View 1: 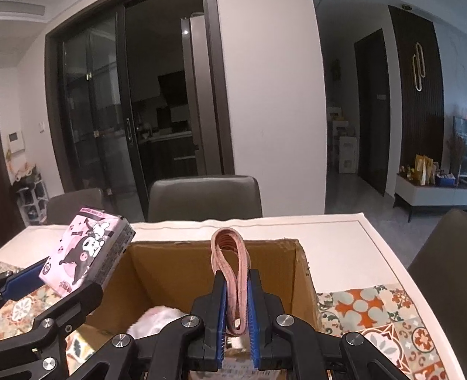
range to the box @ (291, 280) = 0.27 metres
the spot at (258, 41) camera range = 1.15 metres
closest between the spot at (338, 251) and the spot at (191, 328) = the spot at (191, 328)
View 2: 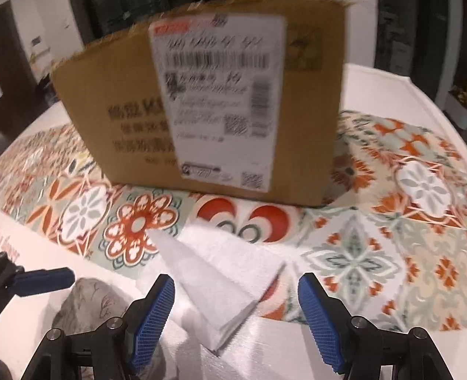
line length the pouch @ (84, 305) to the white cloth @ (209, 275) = 0.10 metres
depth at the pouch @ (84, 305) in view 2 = 0.12 metres
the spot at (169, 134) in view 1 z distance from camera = 3.44 metres
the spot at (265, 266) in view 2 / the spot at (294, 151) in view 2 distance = 0.08 metres
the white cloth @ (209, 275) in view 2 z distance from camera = 0.13 metres
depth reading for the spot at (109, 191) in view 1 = 1.75 metres
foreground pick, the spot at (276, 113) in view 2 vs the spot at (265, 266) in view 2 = the spot at (276, 113) in view 2
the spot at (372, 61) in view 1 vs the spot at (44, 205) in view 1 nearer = the spot at (44, 205) in view 1
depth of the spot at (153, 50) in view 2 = 0.11 metres
